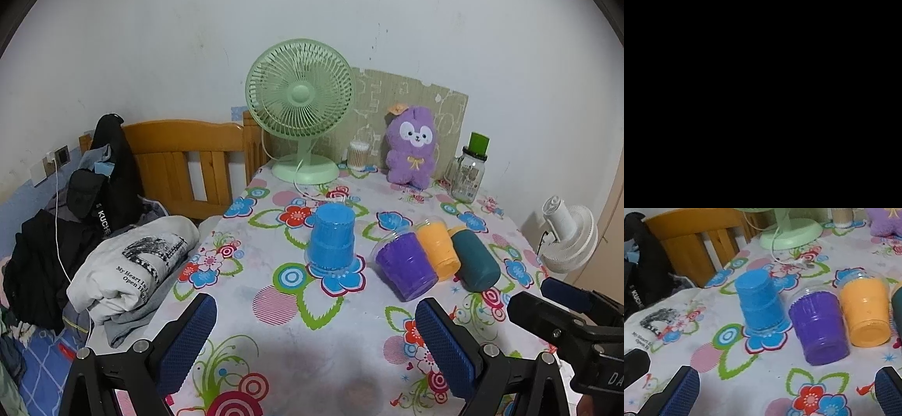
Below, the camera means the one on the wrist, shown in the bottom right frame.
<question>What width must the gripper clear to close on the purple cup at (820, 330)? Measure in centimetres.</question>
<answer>about 6 cm</answer>
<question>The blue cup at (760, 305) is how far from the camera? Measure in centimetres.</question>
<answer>about 34 cm</answer>
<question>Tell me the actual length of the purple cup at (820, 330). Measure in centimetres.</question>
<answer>about 9 cm</answer>
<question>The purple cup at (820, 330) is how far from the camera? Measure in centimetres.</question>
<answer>about 27 cm</answer>
